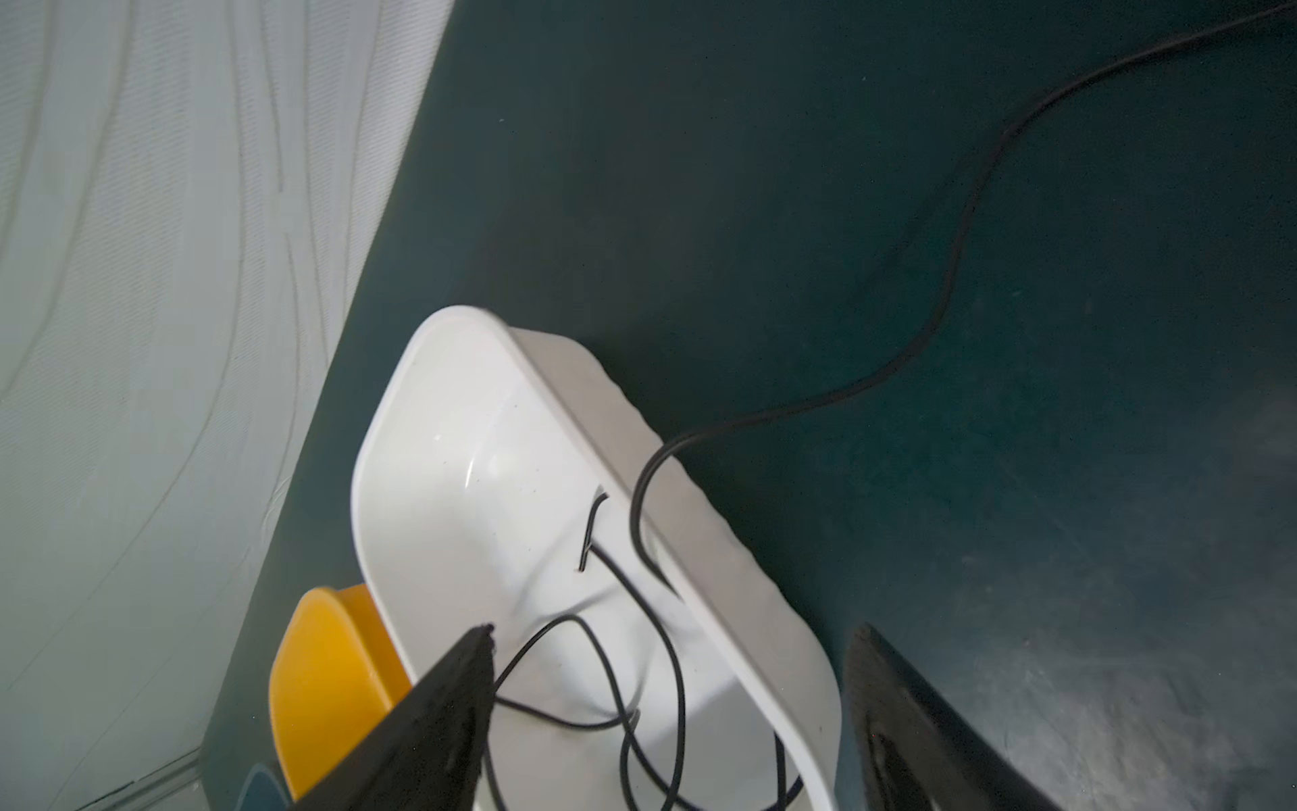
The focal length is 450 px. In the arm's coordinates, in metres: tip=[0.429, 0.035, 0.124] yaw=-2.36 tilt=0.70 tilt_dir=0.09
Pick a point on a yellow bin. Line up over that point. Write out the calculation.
Yellow bin: at (340, 682)
Where the gripper would land: (810, 512)
Offset right in the image: about -0.338 m
Offset up in the image: about -0.165 m
Image right, in the arm's axes = (cos(yaw), sin(yaw)) = (cos(-2.36), sin(-2.36)) = (-0.710, -0.704)
Image up, in the arm's axes = (-sin(yaw), cos(yaw)) = (0.704, -0.710)
Move = offset right * image right + offset up * image up = -0.338 * (-0.710, -0.704) + (-0.165) * (0.704, -0.710) = (0.124, 0.355) m
New position = tip + move = (0.429, 0.035) + (0.124, 0.355) = (0.553, 0.390) m
Length of the move = sqrt(0.124^2 + 0.355^2) = 0.376 m
Already lined up (within 0.02 m)? 0.376 >= 0.02, so no
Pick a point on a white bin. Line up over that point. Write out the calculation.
White bin: at (506, 426)
Where the gripper would land: (810, 512)
Offset right in the image: about -0.173 m
Offset up in the image: about 0.023 m
Image right, in the arm's axes = (cos(yaw), sin(yaw)) = (cos(-2.36), sin(-2.36)) = (-0.710, -0.704)
Image up, in the arm's axes = (-sin(yaw), cos(yaw)) = (0.704, -0.710)
Move = offset right * image right + offset up * image up = -0.173 * (-0.710, -0.704) + 0.023 * (0.704, -0.710) = (0.139, 0.105) m
New position = tip + move = (0.429, 0.035) + (0.139, 0.105) = (0.568, 0.140) m
Length of the move = sqrt(0.139^2 + 0.105^2) = 0.174 m
Already lined up (within 0.02 m)? 0.174 >= 0.02, so no
